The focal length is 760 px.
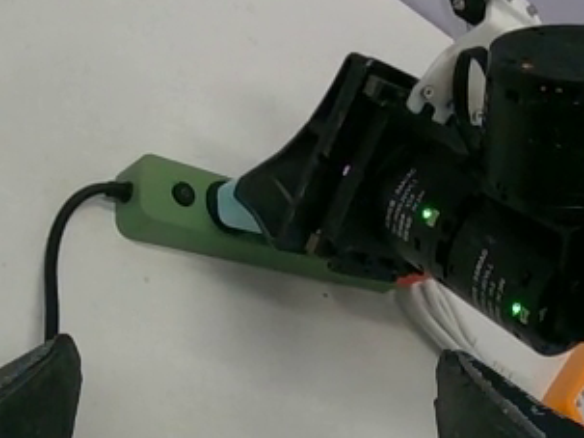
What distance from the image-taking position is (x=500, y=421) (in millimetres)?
105

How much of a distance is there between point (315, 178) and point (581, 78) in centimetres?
14.5

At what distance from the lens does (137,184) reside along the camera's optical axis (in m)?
0.453

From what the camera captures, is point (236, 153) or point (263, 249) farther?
point (236, 153)

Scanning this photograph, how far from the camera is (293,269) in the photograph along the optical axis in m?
0.540

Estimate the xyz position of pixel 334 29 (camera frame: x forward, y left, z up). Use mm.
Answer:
(711, -39, 173)

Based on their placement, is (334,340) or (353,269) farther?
(334,340)

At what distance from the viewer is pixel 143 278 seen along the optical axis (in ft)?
1.501

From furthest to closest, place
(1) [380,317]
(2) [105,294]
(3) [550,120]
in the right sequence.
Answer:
(1) [380,317]
(2) [105,294]
(3) [550,120]

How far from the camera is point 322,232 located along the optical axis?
36.3 centimetres

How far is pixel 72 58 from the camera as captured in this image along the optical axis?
0.489 meters

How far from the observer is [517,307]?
288 mm

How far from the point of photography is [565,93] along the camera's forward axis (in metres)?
0.248

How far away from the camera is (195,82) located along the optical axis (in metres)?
0.558

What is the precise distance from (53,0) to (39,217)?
157mm

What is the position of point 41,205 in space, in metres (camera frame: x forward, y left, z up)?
(0.431, 0.143, 0.007)

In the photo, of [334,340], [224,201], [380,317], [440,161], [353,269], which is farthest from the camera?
[380,317]

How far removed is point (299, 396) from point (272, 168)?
6.99 inches

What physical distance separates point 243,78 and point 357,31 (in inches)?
7.27

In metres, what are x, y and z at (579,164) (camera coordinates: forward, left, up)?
(0.261, -0.099, 0.018)

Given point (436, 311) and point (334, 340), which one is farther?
point (436, 311)

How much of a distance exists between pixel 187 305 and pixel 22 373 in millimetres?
354

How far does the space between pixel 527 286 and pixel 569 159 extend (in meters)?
0.053
